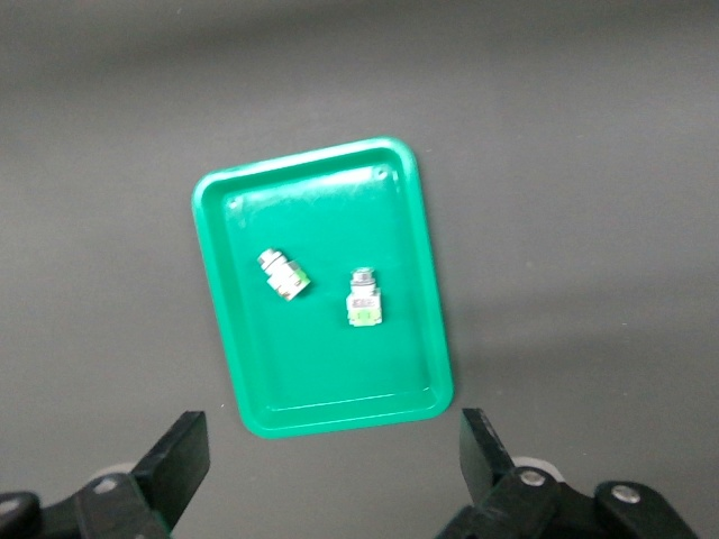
The gripper-frame vertical offset from the gripper line to the green tray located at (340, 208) comes out to 0.109m up.
Looking down the gripper's axis, the fingertips are behind the green tray by 0.368m.
